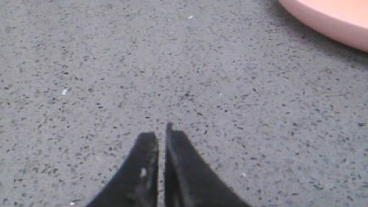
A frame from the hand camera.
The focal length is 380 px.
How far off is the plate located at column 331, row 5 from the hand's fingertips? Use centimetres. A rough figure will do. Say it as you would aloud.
twenty-four centimetres
